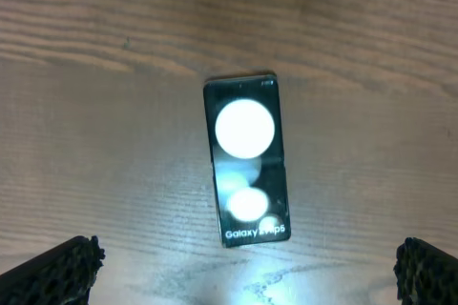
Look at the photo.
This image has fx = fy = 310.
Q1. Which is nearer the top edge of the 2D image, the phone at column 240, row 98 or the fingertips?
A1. The phone at column 240, row 98 is closer to the top edge than the fingertips.

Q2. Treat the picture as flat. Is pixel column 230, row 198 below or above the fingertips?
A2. Pixel column 230, row 198 appears above the fingertips in the picture.

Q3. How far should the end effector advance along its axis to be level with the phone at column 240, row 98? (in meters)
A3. The gripper's remaining advance to be level with the phone at column 240, row 98 is 0.207 m.

